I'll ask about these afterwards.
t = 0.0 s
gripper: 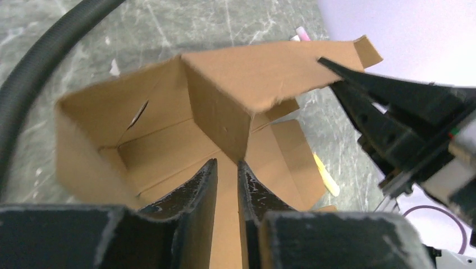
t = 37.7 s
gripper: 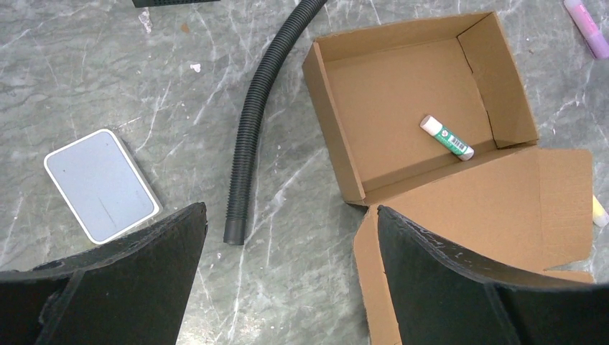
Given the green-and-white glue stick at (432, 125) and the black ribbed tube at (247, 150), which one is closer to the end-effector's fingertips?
the black ribbed tube
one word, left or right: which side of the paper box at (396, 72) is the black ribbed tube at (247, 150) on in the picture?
left
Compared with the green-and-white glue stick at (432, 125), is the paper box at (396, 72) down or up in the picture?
up
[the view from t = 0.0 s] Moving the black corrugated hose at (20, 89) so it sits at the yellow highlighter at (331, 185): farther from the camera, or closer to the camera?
farther
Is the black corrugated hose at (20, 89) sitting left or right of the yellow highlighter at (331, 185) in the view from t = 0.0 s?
left
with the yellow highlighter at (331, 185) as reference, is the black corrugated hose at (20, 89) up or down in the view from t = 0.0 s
up
